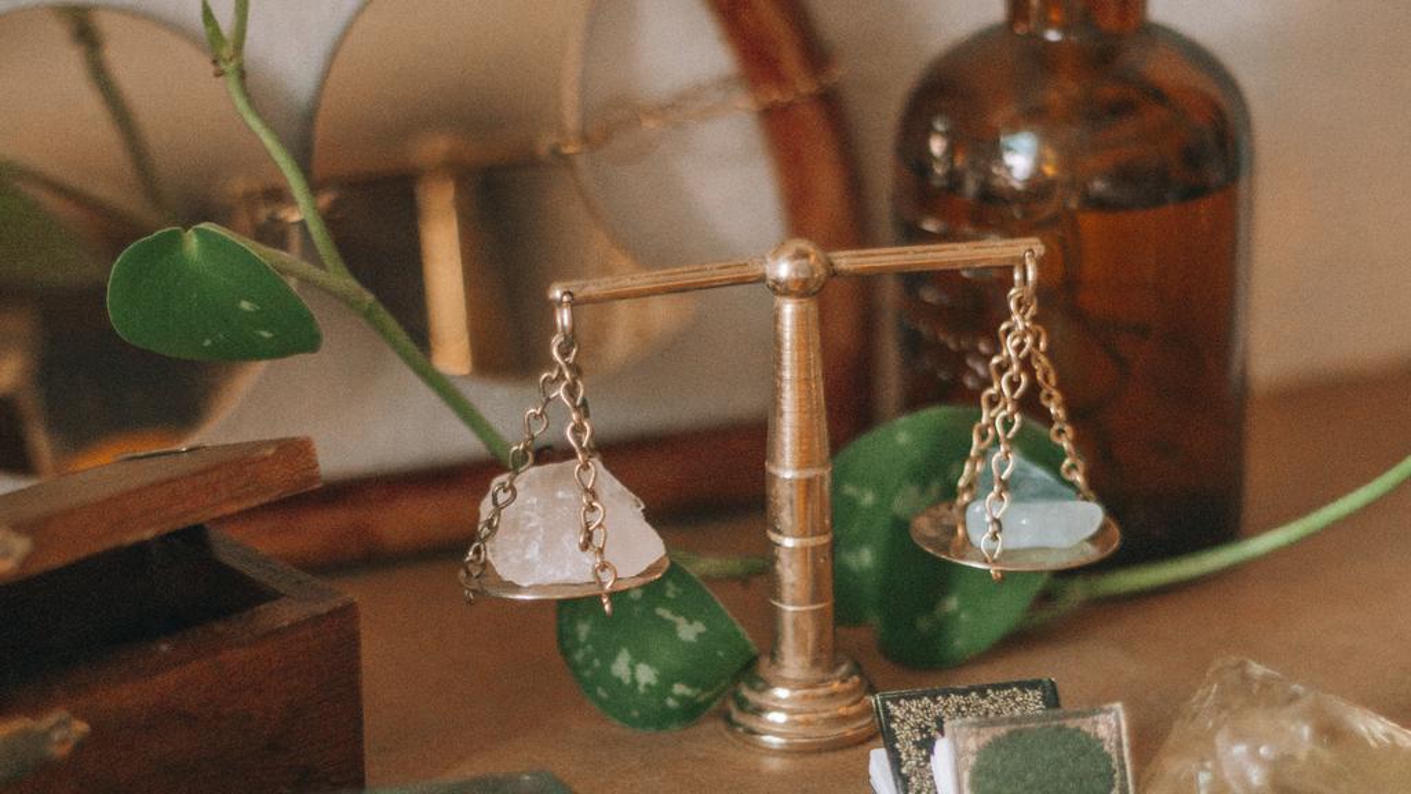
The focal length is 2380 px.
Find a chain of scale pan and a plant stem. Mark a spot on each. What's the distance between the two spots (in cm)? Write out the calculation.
Chain of scale pan: at (1009, 415), depth: about 47.7 cm
Plant stem: at (389, 335), depth: about 50.3 cm
Gap in the image plane: about 12.9 cm
Depth gap = 50.3 - 47.7 = 2.6 cm
Total distance = sqrt(gap in the image plane^2 + depth gap^2) = sqrt(12.9^2 + 2.6^2) = 13.2 cm
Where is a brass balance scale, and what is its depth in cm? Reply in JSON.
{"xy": [801, 476], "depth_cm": 47.8}
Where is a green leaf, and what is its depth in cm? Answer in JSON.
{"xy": [900, 567], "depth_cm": 52.1}
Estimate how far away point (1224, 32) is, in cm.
66.2
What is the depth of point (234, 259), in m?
0.466
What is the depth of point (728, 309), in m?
0.623
